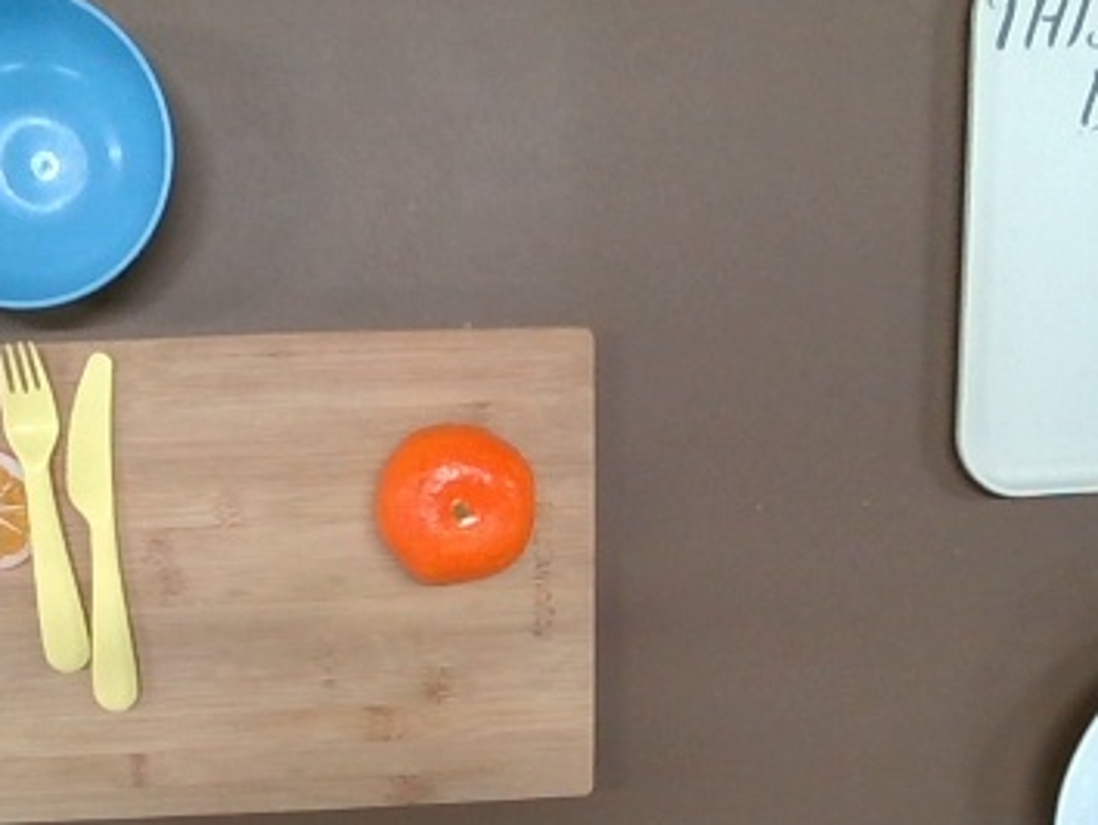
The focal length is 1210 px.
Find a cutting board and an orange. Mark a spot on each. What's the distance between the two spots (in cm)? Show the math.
Cutting board: at (314, 677), depth ≈ 60.6 cm
Orange: at (454, 497), depth ≈ 53.7 cm
Difference in the image plane ≈ 10.9 cm
Depth difference = 60.6 - 53.7 = 6.9 cm
Distance = √(difference in the image plane² + depth difference²) = √(10.9² + 6.9²) = 12.9 cm
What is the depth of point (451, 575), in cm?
55.2
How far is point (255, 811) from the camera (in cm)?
61.8
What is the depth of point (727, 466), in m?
0.612
